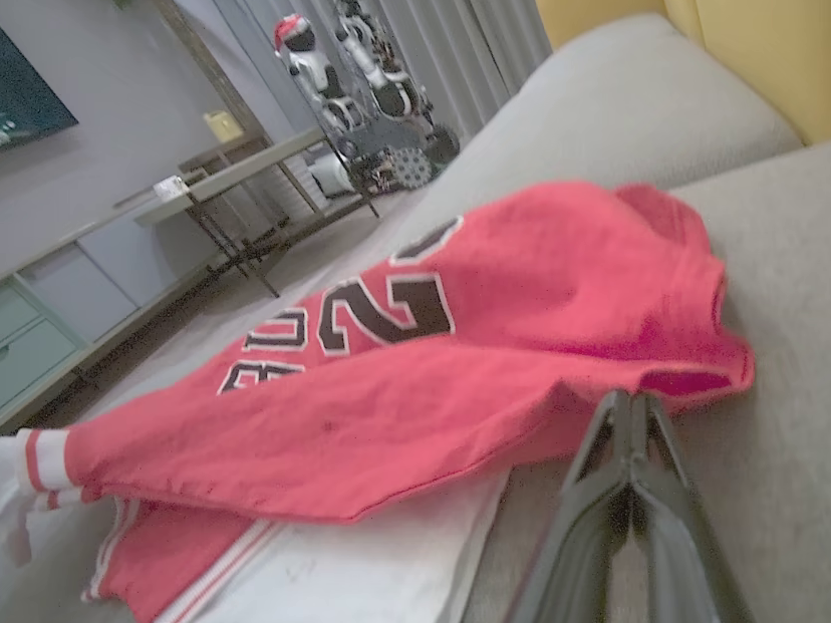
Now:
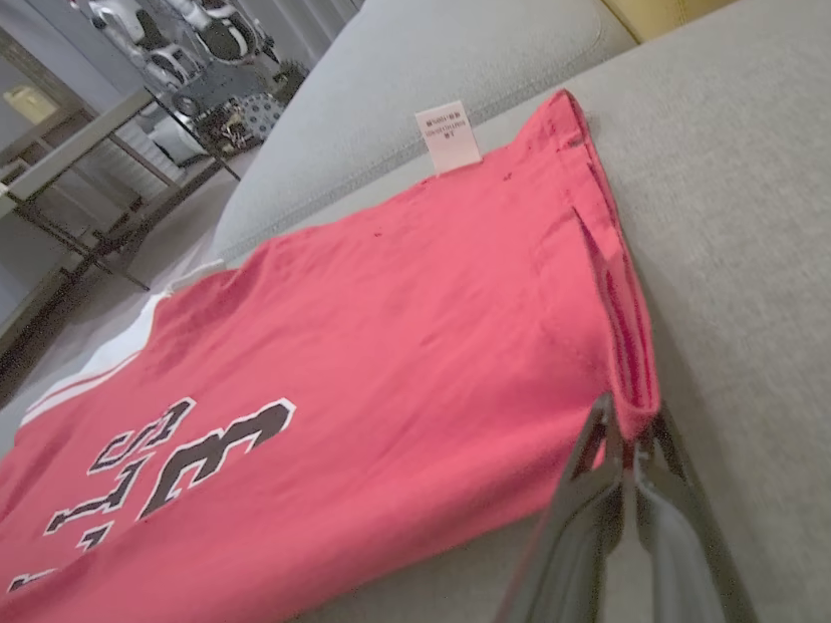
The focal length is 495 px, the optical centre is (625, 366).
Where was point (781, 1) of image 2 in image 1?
out of view
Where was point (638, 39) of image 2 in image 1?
[806, 141]
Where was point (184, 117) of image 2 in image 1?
[344, 157]
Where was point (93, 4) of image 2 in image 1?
[293, 55]
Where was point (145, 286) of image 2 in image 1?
[275, 293]
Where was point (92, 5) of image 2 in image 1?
[292, 56]
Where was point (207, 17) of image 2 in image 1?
[384, 78]
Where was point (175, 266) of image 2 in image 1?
[306, 280]
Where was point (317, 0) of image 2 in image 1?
[476, 80]
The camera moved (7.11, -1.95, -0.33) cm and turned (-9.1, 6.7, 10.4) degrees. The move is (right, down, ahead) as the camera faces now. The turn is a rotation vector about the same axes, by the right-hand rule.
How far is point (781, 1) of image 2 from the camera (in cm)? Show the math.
Match in image 1: out of view, so can't triangulate
Depth by eye ≈ 29.3 cm
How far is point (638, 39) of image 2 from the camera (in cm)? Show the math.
Match in image 1: (806, 141)
Lens distortion: small
Corrected for the turn = (806, 141) rotated by (9.1, -6.7, -10.4) degrees = (704, 21)
Shift in x = 704 − 638 = 66 px
Pixels from centre = 704 − 625 = 79 px
Depth = (focal length × move right − pixels from centre × move ahead) ÷ shift = (495 × 7.11 − 79 × (-0.33)) ÷ 66 = (3519.45 − (-26.07)) ÷ 66 = 3545.52 ÷ 66 = 53.7 cm
